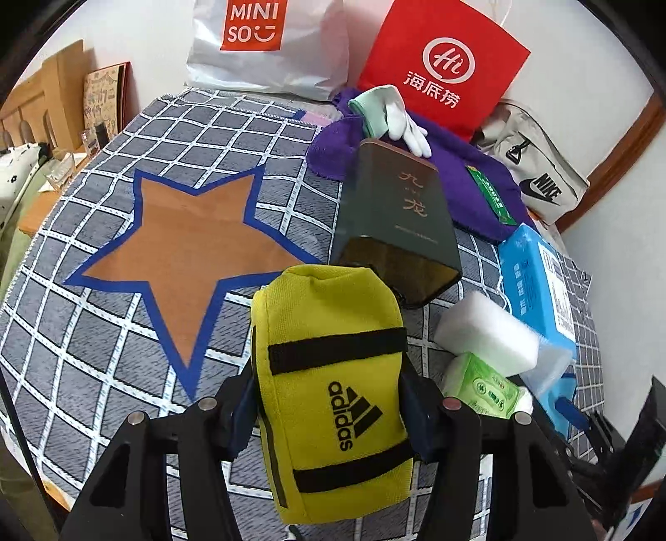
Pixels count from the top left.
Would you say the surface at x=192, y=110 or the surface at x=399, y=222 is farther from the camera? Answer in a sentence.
Between the surface at x=192, y=110 and the surface at x=399, y=222, the one lying at greater depth is the surface at x=192, y=110.
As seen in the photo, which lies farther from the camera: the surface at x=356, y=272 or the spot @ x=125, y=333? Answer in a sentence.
Of the surface at x=356, y=272 and the spot @ x=125, y=333, the one sitting further away is the spot @ x=125, y=333.
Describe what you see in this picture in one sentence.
Your black gripper is by a yellow Adidas bag on a checked grey cloth, with a brown and blue star, a thick dark book, a purple cloth, white gloves, shopping bags and small packages around it.
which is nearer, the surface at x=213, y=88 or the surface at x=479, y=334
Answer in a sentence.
Out of the surface at x=213, y=88 and the surface at x=479, y=334, closest to the camera is the surface at x=479, y=334.
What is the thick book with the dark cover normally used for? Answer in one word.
Reading
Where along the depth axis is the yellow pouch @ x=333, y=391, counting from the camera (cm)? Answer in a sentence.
Seen from the camera, the yellow pouch @ x=333, y=391 lies at a depth of 8.7 centimetres.
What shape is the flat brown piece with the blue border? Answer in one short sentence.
It is a five-pointed star.
